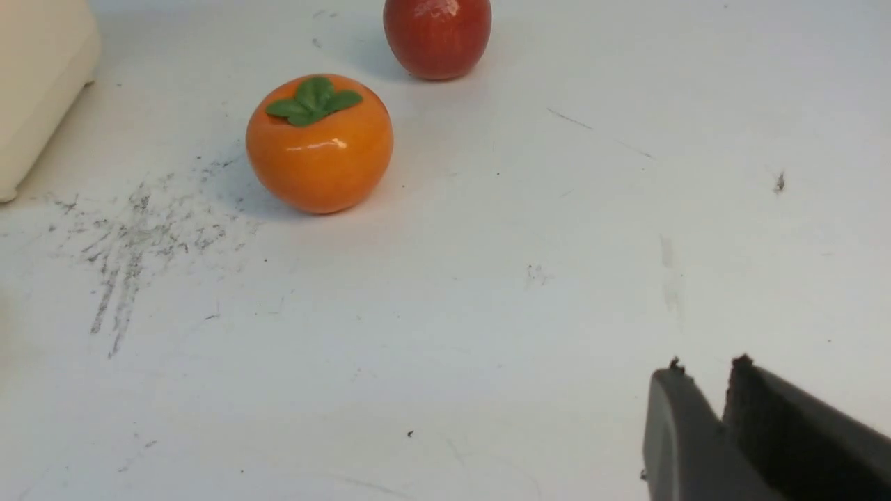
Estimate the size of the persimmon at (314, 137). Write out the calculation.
Physical size ≈ 8.2 cm
Edges: (261, 102), (379, 180)
Size in pixels = sqrt((379 - 261)^2 + (180 - 102)^2) = 141 px
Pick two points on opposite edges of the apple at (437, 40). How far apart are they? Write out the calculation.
Physical size ≈ 7.3 cm
Edges: (387, 40), (488, 40)
Size in pixels = 488 - 387 = 101 px
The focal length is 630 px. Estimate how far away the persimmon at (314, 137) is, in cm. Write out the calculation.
Depth = focal length * physical size / size in pixels = 630 * 8.2 / 141 = 36.6 cm
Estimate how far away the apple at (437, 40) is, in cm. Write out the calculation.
Depth = focal length * physical size / size in pixels = 630 * 7.3 / 101 = 45.5 cm
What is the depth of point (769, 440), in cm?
9.0
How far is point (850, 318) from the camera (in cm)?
27.9
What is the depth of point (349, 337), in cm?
30.1
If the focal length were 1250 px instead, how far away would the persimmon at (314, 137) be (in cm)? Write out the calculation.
Depth = focal length * physical size / size in pixels = 1250 * 8.2 / 141 = 72.7 cm
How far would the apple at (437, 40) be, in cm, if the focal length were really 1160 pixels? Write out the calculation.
Depth = focal length * physical size / size in pixels = 1160 * 7.3 / 101 = 83.8 cm
